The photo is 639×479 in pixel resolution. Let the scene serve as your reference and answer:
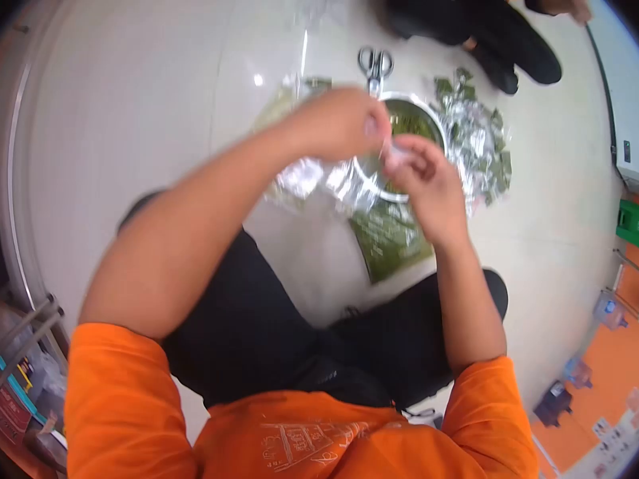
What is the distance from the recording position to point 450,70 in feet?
1.596

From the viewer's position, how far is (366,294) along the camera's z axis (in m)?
0.645

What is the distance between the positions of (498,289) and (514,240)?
44.2 cm

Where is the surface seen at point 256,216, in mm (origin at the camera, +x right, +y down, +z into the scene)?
(-140, -53, 537)

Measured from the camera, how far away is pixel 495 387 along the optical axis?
20.9 centimetres

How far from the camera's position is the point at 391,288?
639 millimetres

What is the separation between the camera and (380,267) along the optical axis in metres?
0.588

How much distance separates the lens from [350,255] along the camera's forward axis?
1.958 ft

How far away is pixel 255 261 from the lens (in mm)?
322

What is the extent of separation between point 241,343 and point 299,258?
0.975 ft

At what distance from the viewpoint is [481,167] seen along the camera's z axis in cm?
54.7

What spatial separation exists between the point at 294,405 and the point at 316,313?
371mm

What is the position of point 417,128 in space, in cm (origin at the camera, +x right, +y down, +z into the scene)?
(22.7, -25.9, 49.8)

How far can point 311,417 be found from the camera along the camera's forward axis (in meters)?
0.269

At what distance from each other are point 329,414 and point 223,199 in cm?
30.0

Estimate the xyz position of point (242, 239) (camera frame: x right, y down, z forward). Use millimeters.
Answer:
(-103, 0, 317)
